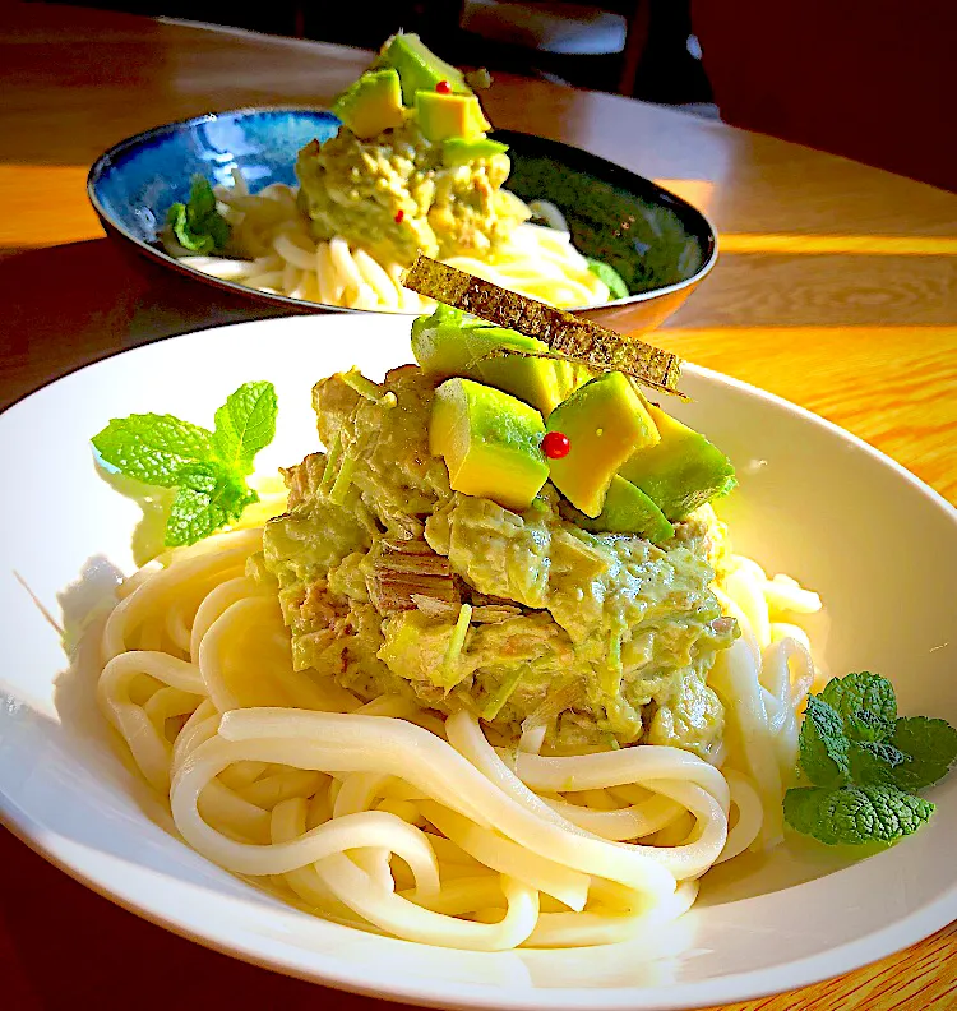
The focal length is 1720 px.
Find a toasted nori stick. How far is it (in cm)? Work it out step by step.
Location: (545, 326)
Edge pixels: (410, 269), (678, 377)
Span in pixels = sqrt((678 - 410)^2 + (377 - 269)^2) = 289 px
Physical span ≈ 6.1 cm
Depth = focal length * physical span / span in pixels = 1720 * 6.1 / 289 = 36.3 cm
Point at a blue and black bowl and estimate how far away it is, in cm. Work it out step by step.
Location: (536, 174)
Edge pixels: (97, 158), (715, 240)
Span in pixels = sqrt((715 - 97)^2 + (240 - 158)^2) = 623 px
Physical span ≈ 23.1 cm
Depth = focal length * physical span / span in pixels = 1720 * 23.1 / 623 = 63.8 cm
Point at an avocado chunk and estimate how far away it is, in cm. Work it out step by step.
Location: (479, 364)
Edge pixels: (412, 327), (571, 391)
Span in pixels = sqrt((571 - 412)^2 + (391 - 327)^2) = 171 px
Physical span ≈ 3.6 cm
Depth = focal length * physical span / span in pixels = 1720 * 3.6 / 171 = 36.2 cm
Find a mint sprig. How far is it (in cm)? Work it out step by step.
Location: (195, 458)
Edge pixels: (128, 476), (274, 434)
Span in pixels = sqrt((274 - 128)^2 + (476 - 434)^2) = 152 px
Physical span ≈ 3.8 cm
Depth = focal length * physical span / span in pixels = 1720 * 3.8 / 152 = 43.0 cm
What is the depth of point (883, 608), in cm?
41.9
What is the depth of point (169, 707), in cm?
38.8
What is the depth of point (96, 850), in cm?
30.9
